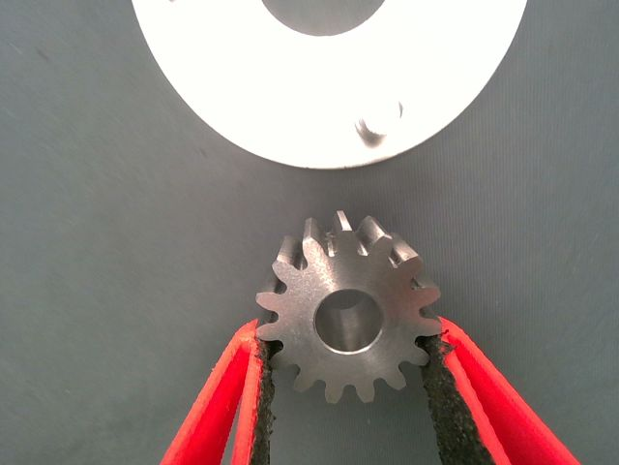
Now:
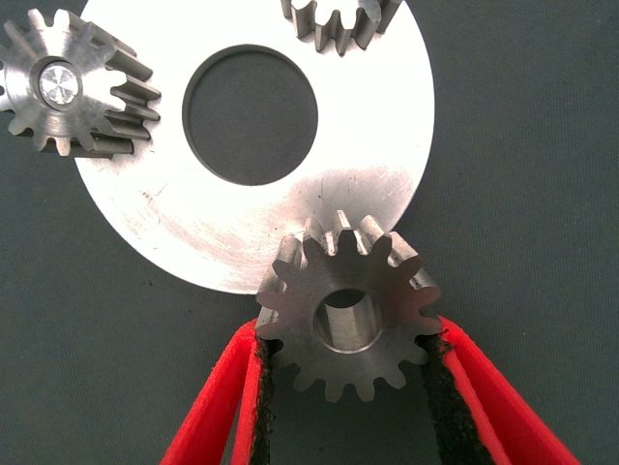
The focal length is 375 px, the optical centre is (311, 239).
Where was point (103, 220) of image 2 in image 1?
[157, 77]
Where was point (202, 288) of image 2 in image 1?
[256, 160]
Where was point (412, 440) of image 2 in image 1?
hidden
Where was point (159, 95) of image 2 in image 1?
out of view
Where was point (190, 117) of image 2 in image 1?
out of view
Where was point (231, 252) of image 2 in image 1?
[292, 117]
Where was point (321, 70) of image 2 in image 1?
out of view
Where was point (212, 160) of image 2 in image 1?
[277, 14]
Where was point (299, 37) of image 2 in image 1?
out of view
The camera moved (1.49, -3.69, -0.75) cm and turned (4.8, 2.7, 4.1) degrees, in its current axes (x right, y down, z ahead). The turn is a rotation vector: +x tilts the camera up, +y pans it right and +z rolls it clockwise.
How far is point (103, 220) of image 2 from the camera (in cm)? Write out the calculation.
Same point in image 1: (157, 77)
Lens distortion: small
Corrected for the turn = (157, 77) rotated by (-4.8, -2.7, -4.1) degrees = (131, 122)
Parallax in y = 122 - 220 = -98 px
Pixels from centre = 122 - 239 = -117 px
Depth = (focal length · move down - pixels from centre · move ahead) / parallax = (375 · (-3.69) - (-117) · (-0.75)) / (-98) = (-1383.75 - 87.75) / (-98) = -1471.5 / (-98) = 15.0 cm
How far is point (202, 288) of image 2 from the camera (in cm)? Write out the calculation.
Same point in image 1: (256, 160)
Lens distortion: small
Corrected for the turn = (256, 160) rotated by (-4.8, -2.7, -4.1) degrees = (234, 196)
Parallax in y = 196 - 288 = -92 px
Pixels from centre = 196 - 239 = -43 px
Depth = (focal length · move down - pixels from centre · move ahead) / parallax = (375 · (-3.69) - (-43) · (-0.75)) / (-92) = (-1383.75 - 32.25) / (-92) = -1416 / (-92) = 15.4 cm
